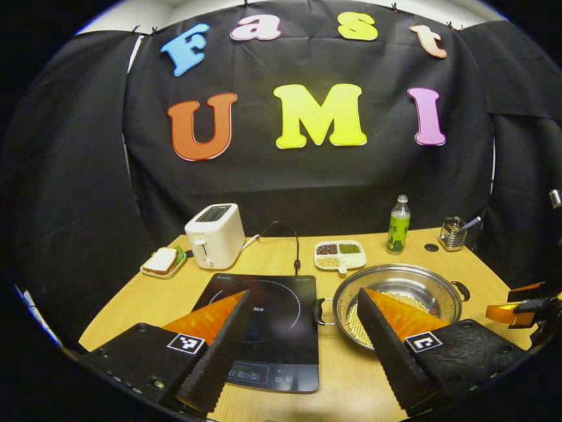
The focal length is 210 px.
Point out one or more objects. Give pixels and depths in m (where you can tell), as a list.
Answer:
- white toaster [215,233]: 0.530 m
- cooktop [268,333]: 0.305 m
- cable [297,264]
- pot [414,280]: 0.369 m
- sandwich plate [162,262]: 0.542 m
- divided dish [339,254]: 0.576 m

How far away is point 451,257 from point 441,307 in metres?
0.275

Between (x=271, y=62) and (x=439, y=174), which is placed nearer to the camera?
(x=271, y=62)

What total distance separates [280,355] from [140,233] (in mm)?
854

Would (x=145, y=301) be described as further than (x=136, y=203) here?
No

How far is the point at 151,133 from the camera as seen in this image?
2.332 feet

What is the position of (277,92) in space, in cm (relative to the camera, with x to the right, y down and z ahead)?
(-2.9, -48.3, 63.3)

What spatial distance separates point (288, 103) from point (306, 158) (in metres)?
0.238

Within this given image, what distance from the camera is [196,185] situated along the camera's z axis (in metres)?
0.782

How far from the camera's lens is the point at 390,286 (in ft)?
1.279

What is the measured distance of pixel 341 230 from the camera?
2.611ft

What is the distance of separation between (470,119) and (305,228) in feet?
3.117

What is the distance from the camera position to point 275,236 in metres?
0.798

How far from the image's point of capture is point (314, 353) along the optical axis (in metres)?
0.251

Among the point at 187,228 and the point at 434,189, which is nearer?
the point at 187,228

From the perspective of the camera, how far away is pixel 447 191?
2.222 ft

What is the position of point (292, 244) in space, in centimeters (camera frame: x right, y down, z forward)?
(3.8, 12.9, 69.8)

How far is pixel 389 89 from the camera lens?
1.886 feet
